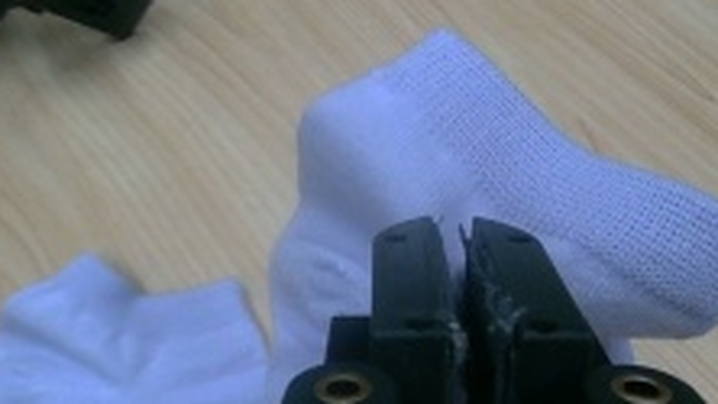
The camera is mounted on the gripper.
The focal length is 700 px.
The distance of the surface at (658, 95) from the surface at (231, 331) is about 208 mm.
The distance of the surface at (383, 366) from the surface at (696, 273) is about 55 mm.
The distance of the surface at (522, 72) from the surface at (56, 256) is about 207 mm.
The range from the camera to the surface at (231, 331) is 239 mm.
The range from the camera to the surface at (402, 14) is 335 mm.
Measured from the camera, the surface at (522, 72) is 314 mm away.
